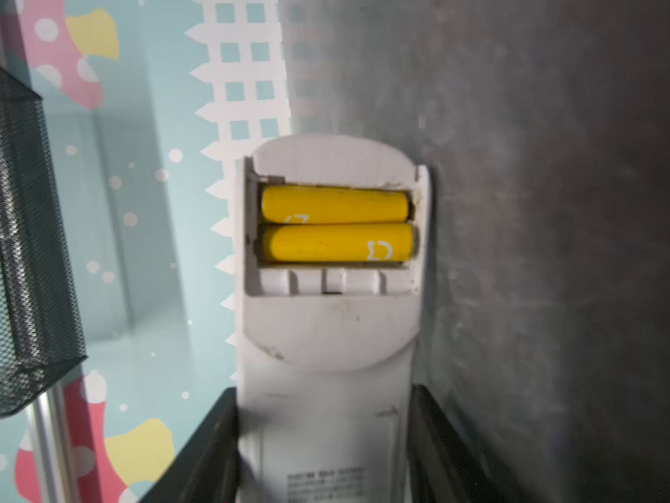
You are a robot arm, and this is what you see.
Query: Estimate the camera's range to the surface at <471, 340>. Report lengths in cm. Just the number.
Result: 7.8
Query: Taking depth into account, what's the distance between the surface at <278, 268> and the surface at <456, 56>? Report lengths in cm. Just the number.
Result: 6.8
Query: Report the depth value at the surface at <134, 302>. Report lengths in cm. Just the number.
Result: 44.9
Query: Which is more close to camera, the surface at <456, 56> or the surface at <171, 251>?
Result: surface at <456, 56>
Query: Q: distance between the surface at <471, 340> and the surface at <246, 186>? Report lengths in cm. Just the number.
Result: 7.2
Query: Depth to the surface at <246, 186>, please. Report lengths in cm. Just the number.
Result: 7.4
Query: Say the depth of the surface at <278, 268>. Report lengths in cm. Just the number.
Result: 7.8
